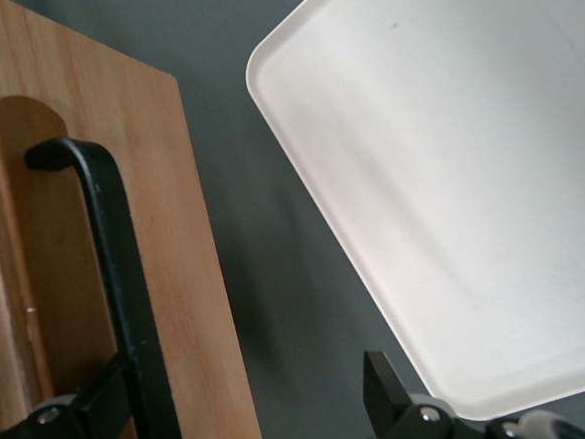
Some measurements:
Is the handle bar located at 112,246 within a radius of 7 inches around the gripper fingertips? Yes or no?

yes

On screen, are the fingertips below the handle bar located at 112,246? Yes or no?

yes

